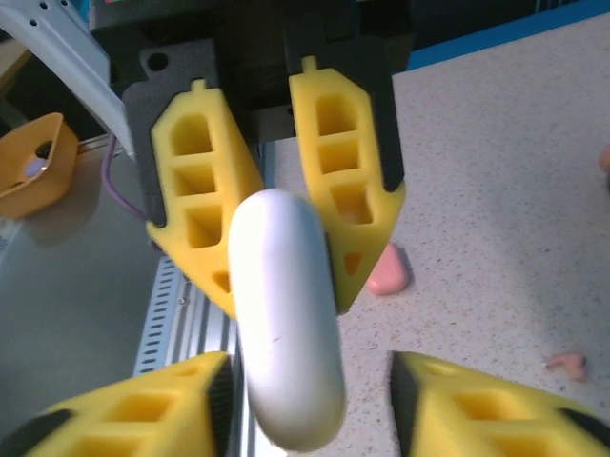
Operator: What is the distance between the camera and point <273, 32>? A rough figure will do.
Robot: Roughly 11cm.
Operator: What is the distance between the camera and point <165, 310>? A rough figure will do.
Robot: Roughly 47cm.
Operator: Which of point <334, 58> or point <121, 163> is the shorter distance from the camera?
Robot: Point <334, 58>.
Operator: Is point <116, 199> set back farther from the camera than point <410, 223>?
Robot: Yes.
